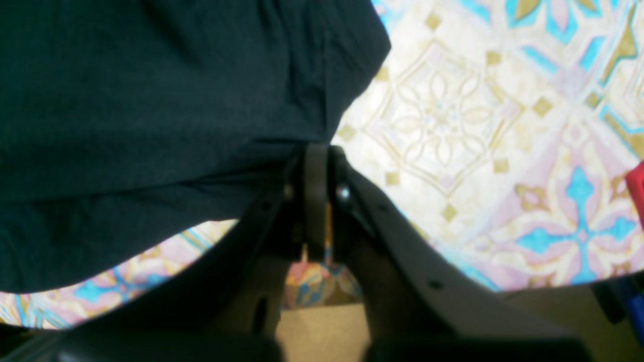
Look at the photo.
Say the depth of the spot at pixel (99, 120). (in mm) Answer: Roughly 123 mm
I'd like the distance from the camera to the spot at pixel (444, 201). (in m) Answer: Roughly 0.138 m
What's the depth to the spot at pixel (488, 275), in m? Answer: Roughly 0.140 m
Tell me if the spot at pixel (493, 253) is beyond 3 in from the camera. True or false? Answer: True
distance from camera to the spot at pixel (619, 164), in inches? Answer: Roughly 5.2 in
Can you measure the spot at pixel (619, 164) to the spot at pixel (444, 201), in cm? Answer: Roughly 8.5 cm
